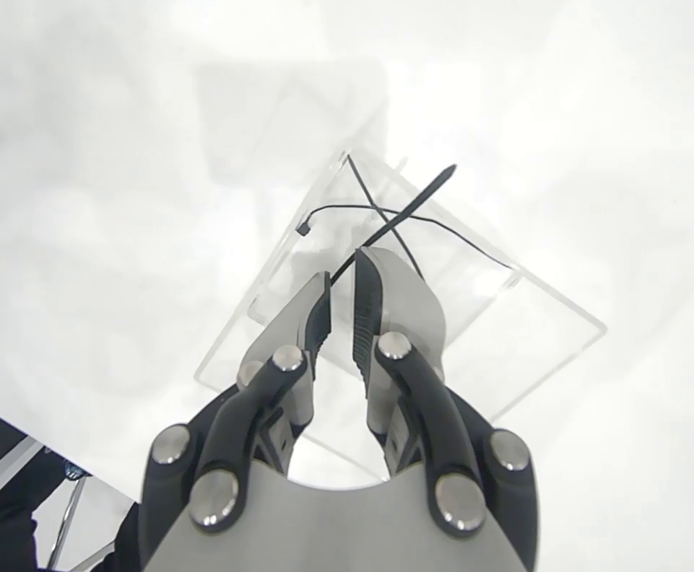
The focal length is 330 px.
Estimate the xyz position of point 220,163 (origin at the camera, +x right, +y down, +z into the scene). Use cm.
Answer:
(-4.9, -4.7, 12.0)

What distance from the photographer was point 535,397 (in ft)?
0.53

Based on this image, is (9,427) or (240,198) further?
(9,427)

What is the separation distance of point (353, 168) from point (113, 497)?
6.125ft

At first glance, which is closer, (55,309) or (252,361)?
(252,361)

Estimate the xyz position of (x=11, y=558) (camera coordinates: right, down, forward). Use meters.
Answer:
(-0.690, 0.559, 0.670)

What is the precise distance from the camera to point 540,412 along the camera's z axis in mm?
165

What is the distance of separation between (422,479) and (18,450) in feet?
2.28

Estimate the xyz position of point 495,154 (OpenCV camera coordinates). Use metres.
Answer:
(0.053, -0.047, 0.114)

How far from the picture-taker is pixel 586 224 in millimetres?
123

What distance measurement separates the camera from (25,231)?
13.6 centimetres

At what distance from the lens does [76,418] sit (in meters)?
0.18

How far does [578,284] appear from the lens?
13.4 cm

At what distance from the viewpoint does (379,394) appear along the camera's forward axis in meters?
0.09

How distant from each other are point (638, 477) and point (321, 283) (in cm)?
20.4

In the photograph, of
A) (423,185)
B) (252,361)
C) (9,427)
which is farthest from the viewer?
(9,427)

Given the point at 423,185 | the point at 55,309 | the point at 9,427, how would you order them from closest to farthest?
the point at 423,185
the point at 55,309
the point at 9,427

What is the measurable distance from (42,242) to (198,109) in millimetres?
96

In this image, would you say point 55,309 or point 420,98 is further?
point 55,309

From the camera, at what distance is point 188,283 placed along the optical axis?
143 millimetres

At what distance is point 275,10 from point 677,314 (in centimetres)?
19.2

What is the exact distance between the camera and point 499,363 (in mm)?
153

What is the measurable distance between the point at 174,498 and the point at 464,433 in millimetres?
59
